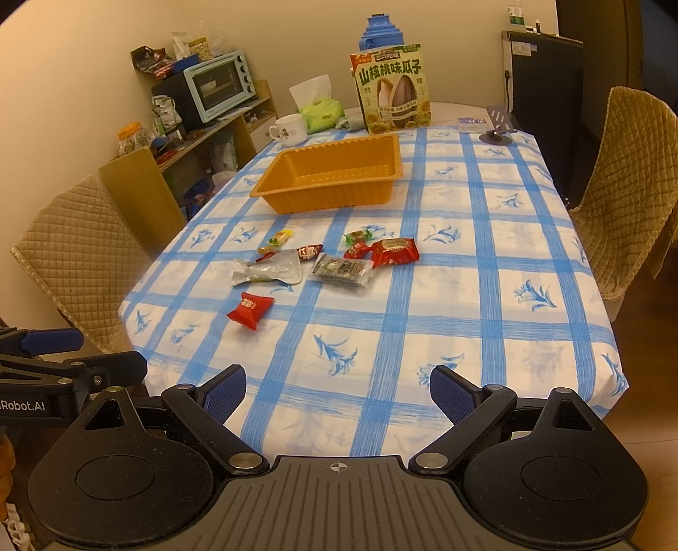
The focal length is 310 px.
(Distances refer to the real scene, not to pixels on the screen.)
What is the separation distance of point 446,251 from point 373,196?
174 mm

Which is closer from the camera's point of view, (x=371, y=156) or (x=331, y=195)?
(x=331, y=195)

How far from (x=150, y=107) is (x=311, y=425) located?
1.64 meters

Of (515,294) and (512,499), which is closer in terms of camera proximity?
(512,499)

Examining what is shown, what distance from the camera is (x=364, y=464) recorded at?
0.185 ft

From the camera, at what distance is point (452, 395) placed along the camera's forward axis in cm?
10.7

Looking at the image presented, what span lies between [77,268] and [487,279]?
122.1 cm

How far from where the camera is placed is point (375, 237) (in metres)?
0.49

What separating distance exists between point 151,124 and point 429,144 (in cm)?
133.8

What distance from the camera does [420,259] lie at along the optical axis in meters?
0.44

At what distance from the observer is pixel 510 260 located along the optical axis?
1.308 ft

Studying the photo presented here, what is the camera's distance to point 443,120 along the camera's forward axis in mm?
818

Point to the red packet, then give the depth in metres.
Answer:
(249, 311), 0.401 metres

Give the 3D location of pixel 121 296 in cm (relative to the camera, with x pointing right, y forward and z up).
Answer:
(-84.6, 102.9, -1.0)

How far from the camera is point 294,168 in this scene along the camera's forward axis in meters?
0.69

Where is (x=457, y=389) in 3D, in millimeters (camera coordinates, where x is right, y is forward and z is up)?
(42, 103, -34)

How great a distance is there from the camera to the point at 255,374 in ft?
1.19

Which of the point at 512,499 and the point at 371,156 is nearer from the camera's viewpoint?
the point at 512,499
